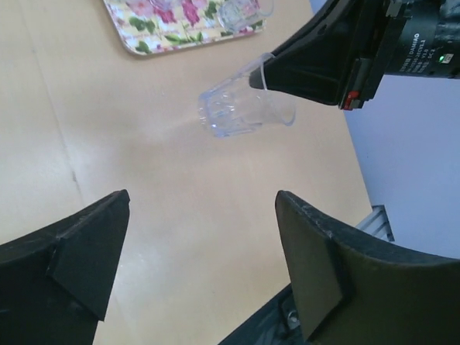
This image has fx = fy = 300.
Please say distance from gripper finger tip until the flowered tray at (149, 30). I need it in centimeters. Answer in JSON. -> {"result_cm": 32.8}
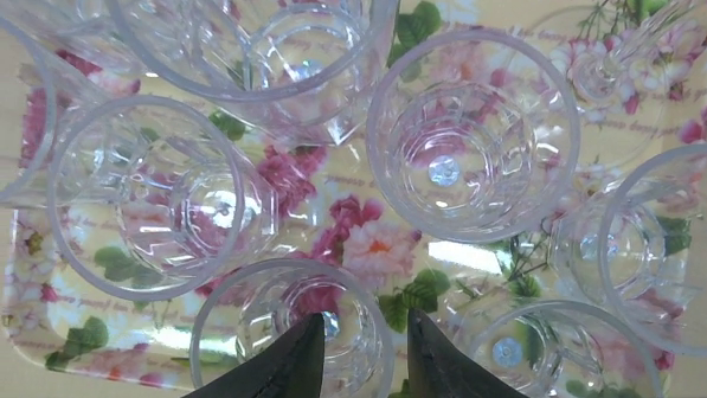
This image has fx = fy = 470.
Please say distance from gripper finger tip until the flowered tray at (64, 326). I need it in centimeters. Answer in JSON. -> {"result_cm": 16.4}
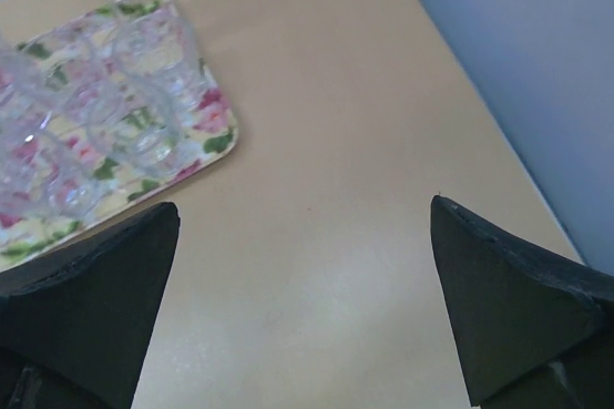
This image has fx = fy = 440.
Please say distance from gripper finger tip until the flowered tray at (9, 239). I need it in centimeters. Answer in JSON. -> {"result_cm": 32.9}
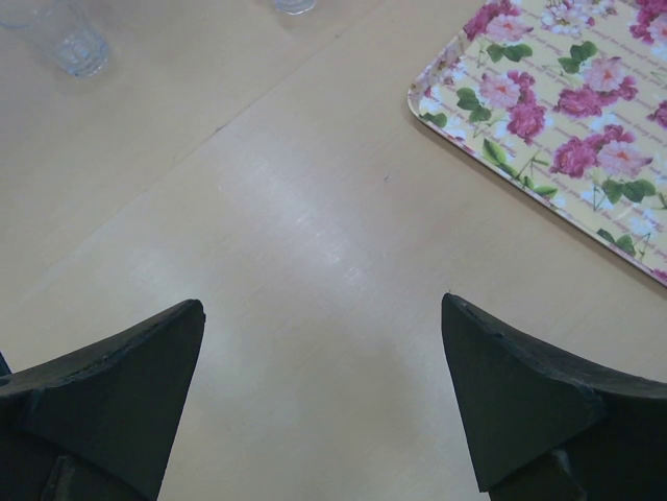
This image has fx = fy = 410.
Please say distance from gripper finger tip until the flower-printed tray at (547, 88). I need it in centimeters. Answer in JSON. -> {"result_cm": 30.3}
